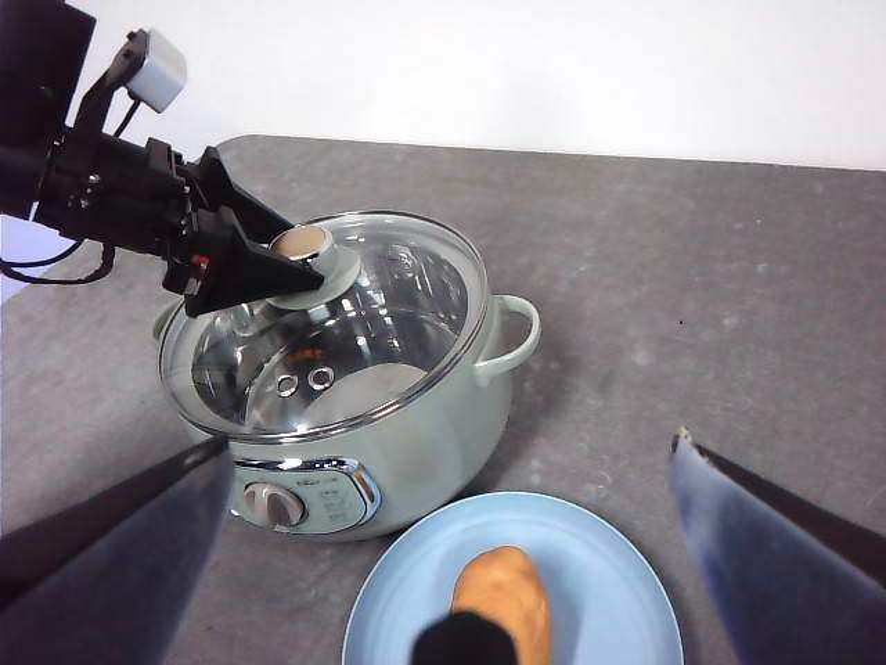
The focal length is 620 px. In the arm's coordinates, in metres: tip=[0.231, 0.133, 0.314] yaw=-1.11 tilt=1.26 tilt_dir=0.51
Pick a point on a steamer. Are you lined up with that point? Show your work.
Steamer: at (417, 417)
Going straight down, the gripper lands: below the image
Gap right in the image ≈ -0.046 m
Gap up in the image ≈ 0.177 m
Image right, in the arm's axes = (cos(yaw), sin(yaw)) = (cos(-1.11), sin(-1.11)) = (0.445, -0.896)
Image up, in the arm's axes = (-sin(yaw), cos(yaw)) = (0.896, 0.445)
Move = gap right × image right + gap up × image up = -0.046 × (0.445, -0.896) + 0.177 × (0.896, 0.445) = (0.138, 0.120) m
New position = tip + move = (0.231, 0.133) + (0.138, 0.120) = (0.369, 0.253) m
Distance to move = √(0.138² + 0.120²) = 0.183 m
Lined up (within 0.02 m)? 0.183 ≥ 0.02, so no
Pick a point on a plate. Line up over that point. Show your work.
Plate: at (623, 583)
Going straight down, the gripper lands: below the image
Gap right in the image ≈ 0.073 m
Gap up in the image ≈ 0.121 m
Image right, in the arm's axes = (cos(yaw), sin(yaw)) = (cos(-1.11), sin(-1.11)) = (0.445, -0.896)
Image up, in the arm's axes = (-sin(yaw), cos(yaw)) = (0.896, 0.445)
Move = gap right × image right + gap up × image up = 0.073 × (0.445, -0.896) + 0.121 × (0.896, 0.445) = (0.141, -0.012) m
New position = tip + move = (0.231, 0.133) + (0.141, -0.012) = (0.372, 0.121) m
Distance to move = √(0.141² + (-0.012)²) = 0.142 m
Lined up already (within 0.02 m)? 0.142 ≥ 0.02, so no
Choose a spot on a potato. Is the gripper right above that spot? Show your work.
Potato: at (505, 595)
Going straight down, the gripper lands: below the image
Gap right in the image ≈ -0.001 m
Gap up in the image ≈ 0.093 m
Image right, in the arm's axes = (cos(yaw), sin(yaw)) = (cos(-1.11), sin(-1.11)) = (0.445, -0.896)
Image up, in the arm's axes = (-sin(yaw), cos(yaw)) = (0.896, 0.445)
Move = gap right × image right + gap up × image up = -0.001 × (0.445, -0.896) + 0.093 × (0.896, 0.445) = (0.083, 0.042) m
New position = tip + move = (0.231, 0.133) + (0.083, 0.042) = (0.314, 0.175) m
Distance to move = √(0.083² + 0.042²) = 0.093 m
Lined up (within 0.02 m)? 0.093 ≥ 0.02, so no
